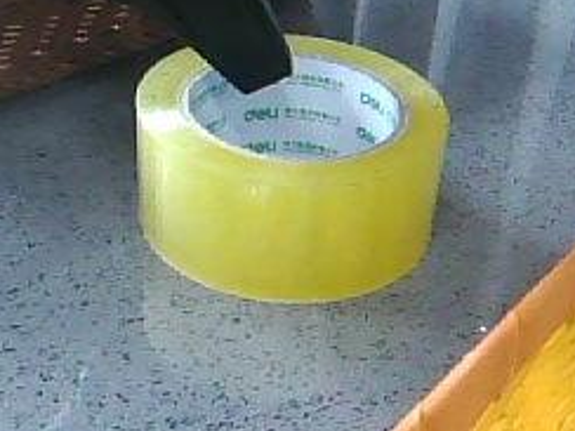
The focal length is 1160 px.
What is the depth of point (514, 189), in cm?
48.0
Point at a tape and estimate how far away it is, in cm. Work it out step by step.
Pixel: (283, 191)
Edge pixels: (140, 168), (441, 168)
Apparent size = 441 − 140 = 301 px
Actual size ≈ 10.7 cm
Depth = focal length × actual size ÷ apparent size = 1160 × 10.7 ÷ 301 = 41.2 cm
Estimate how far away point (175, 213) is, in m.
0.401
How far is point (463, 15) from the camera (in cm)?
60.9
